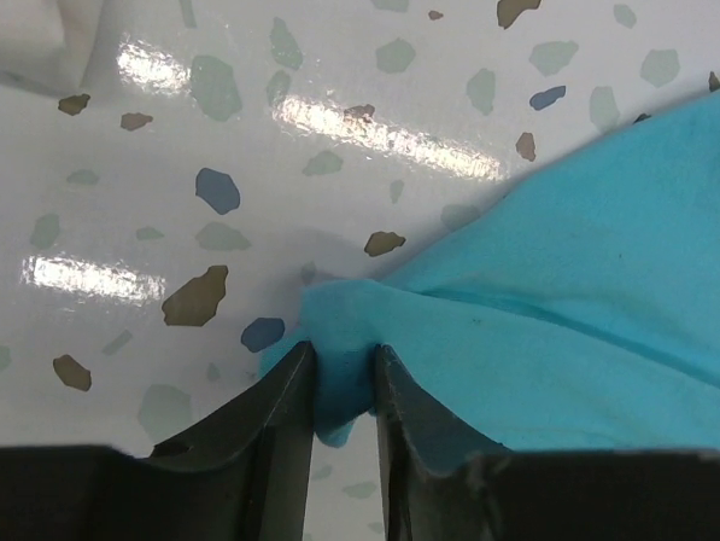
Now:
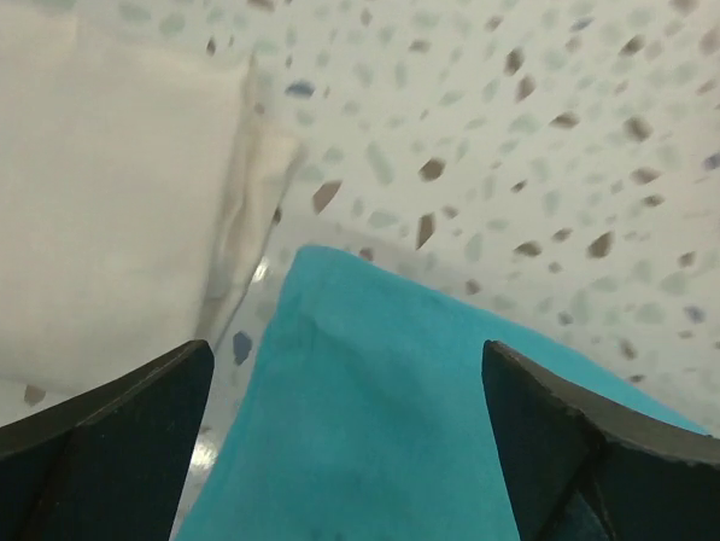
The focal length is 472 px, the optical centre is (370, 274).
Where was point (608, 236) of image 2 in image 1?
out of view
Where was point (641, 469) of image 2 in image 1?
on the gripper
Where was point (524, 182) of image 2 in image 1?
out of view
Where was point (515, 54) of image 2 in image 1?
out of view
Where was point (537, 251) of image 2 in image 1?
out of view
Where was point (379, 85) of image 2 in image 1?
out of view
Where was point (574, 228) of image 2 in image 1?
out of view
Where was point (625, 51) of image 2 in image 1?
out of view
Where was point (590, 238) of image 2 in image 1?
out of view
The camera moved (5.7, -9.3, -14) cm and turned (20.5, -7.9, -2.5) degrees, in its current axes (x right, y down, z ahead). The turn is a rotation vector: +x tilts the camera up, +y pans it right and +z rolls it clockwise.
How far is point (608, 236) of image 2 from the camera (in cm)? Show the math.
Same point in image 1: out of view, so can't triangulate
Depth by eye: about 35.3 cm
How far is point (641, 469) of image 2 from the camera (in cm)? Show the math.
Same point in image 1: it moves with the camera, so can't triangulate
Depth by eye: about 6.4 cm
